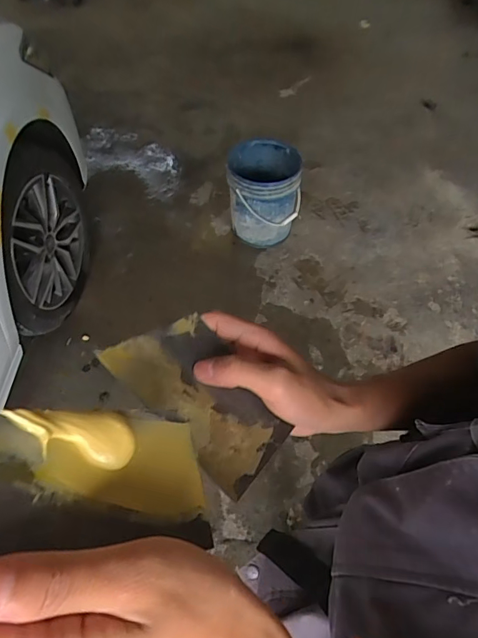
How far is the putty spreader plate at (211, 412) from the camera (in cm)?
29.6
